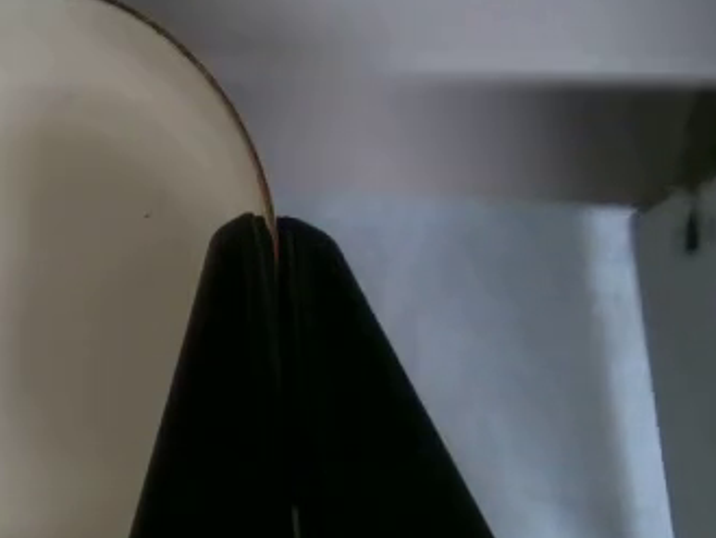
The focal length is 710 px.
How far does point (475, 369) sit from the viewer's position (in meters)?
0.705

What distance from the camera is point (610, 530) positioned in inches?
27.42

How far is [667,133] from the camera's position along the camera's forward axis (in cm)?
59.8

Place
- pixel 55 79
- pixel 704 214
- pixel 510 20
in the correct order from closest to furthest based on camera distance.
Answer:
pixel 55 79 < pixel 510 20 < pixel 704 214

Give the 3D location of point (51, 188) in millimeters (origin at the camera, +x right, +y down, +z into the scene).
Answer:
(-75, -20, 164)

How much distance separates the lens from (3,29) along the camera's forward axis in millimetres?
153

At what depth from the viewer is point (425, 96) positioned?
619 millimetres

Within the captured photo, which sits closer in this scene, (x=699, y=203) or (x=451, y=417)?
(x=699, y=203)

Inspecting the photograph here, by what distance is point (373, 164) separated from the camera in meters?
0.618

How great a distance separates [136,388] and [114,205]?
0.145ft

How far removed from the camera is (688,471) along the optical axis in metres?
0.526

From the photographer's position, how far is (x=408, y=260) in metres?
0.708

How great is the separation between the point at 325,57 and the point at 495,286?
42.4 cm

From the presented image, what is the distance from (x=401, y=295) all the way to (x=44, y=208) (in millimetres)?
558

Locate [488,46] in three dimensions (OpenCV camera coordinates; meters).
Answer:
(0.053, -0.094, 0.314)

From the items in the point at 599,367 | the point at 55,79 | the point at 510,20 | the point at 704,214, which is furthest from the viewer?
the point at 599,367

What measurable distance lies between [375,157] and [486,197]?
0.096 meters

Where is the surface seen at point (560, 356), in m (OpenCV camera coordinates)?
(0.180, 0.080, 0.700)

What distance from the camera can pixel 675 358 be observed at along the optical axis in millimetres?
542

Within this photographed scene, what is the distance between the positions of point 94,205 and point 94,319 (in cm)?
2.8

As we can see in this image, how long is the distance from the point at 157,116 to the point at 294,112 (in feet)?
1.555
